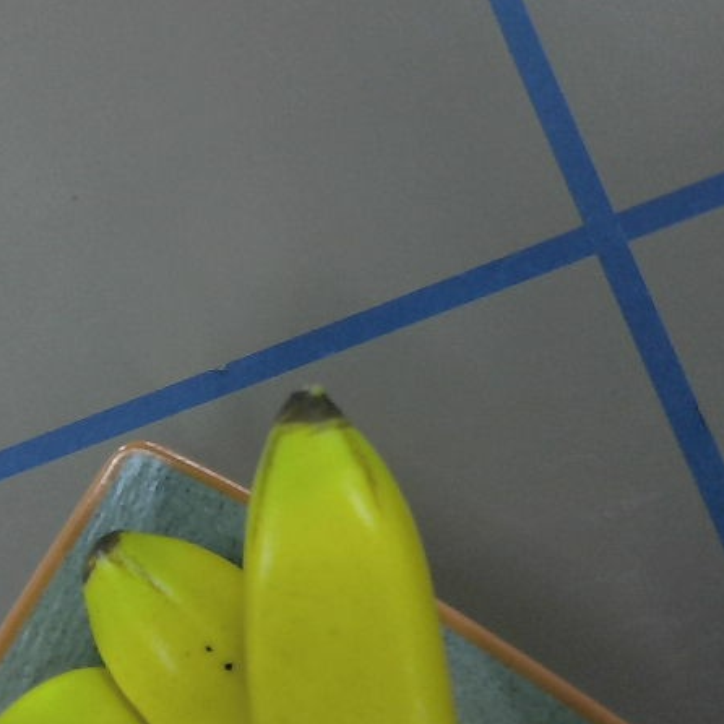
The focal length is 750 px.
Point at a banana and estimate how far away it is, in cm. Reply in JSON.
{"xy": [346, 653], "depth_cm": 12.6}
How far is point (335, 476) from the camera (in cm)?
13.2
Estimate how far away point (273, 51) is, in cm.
26.7
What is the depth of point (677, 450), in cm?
23.3
